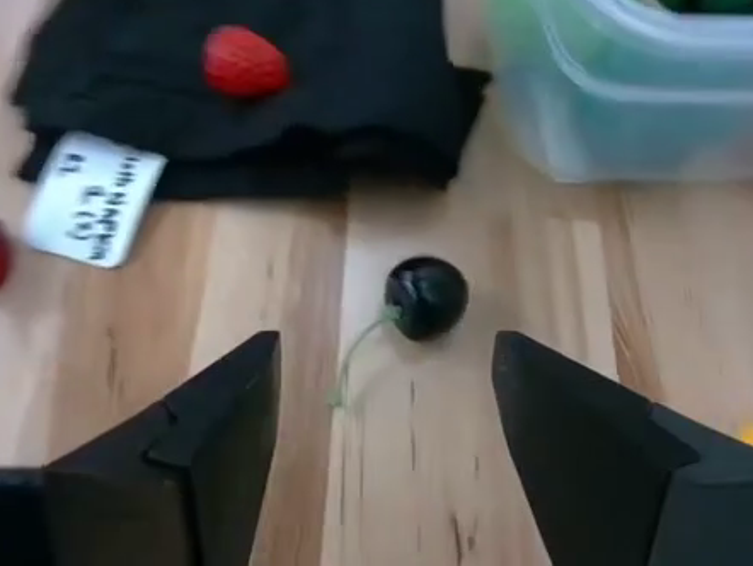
Looking at this photo, what's the depth of the red berry at (247, 72) (mm)? Answer in a sentence.
Answer: I'd estimate 190 mm.
distance camera the small white tag
Measure in mm. Tell me briefly.
Answer: 187 mm, roughly.
Would the red berry at (247, 72) make it through a 40 mm-wide passage? Reply YES or NO.
Answer: YES
What's the range from the camera to the black cloth (mm)? Tell me briefly.
Answer: Close to 165 mm.
